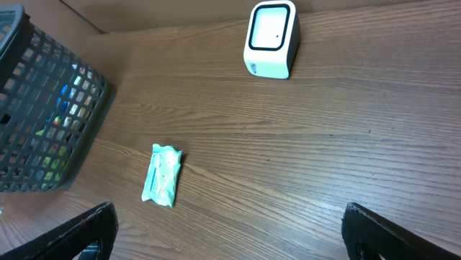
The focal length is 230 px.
the green packet near <159, 191> left or right of hand:
Left.
lens-to-green packet near <159, 191> distance:
49 cm.
